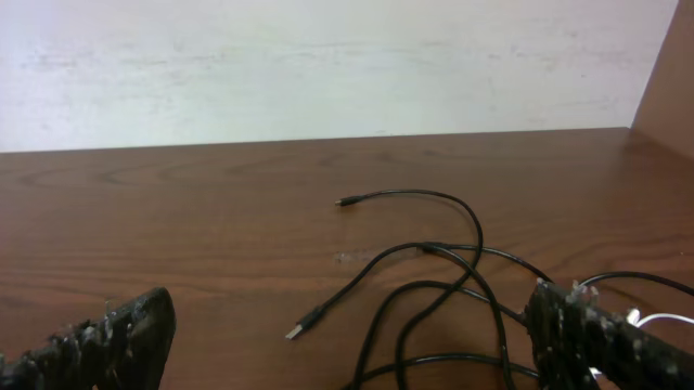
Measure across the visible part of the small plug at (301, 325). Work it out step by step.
Real size ≈ 3.6 cm
Opposite edges: (288, 338), (321, 309)
Apparent size = √((321 - 288)² + (338 - 309)²) = 44 px
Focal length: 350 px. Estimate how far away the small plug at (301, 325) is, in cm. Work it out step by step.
Depth = focal length · real size / apparent size = 350 · 3.6 / 44 = 28.6 cm
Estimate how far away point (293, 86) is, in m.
0.565
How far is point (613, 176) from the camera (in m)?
0.486
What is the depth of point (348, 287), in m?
0.321
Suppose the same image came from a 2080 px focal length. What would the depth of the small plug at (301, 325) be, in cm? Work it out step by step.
Depth = focal length · real size / apparent size = 2080 · 3.6 / 44 = 170.2 cm
